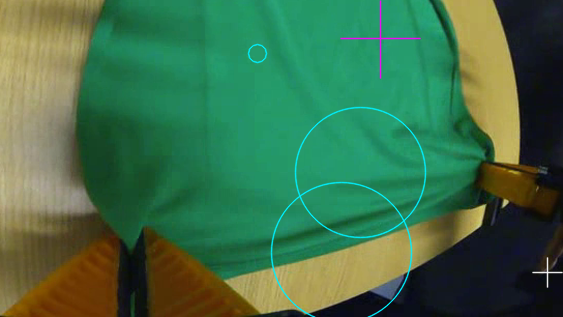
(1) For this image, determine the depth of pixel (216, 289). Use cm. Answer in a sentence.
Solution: The camera depth at pixel (216, 289) is 10.7 centimetres.
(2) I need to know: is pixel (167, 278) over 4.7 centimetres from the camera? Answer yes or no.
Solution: yes
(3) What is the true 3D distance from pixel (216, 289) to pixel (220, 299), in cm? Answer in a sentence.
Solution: The segment joining pixel (216, 289) and pixel (220, 299) has a length of 0.7 centimetres.
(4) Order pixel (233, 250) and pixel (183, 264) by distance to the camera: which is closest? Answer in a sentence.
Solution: Between pixel (233, 250) and pixel (183, 264), the one more in the foreground is pixel (183, 264).
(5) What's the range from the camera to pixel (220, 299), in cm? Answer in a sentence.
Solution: Pixel (220, 299) sits 10.1 centimetres from the camera.
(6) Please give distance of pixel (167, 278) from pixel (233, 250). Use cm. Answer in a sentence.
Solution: distance from pixel (167, 278) to pixel (233, 250) is roughly 10.1 centimetres
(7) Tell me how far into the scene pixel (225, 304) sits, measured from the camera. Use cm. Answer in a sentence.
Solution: The distance from the camera to pixel (225, 304) is 9.9 centimetres.
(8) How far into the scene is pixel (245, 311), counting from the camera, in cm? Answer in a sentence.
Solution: Seen from the camera, pixel (245, 311) lies at a depth of 9.8 centimetres.
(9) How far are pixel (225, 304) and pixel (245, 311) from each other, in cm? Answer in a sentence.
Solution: Pixel (225, 304) and pixel (245, 311) are 0.7 centimetres apart.
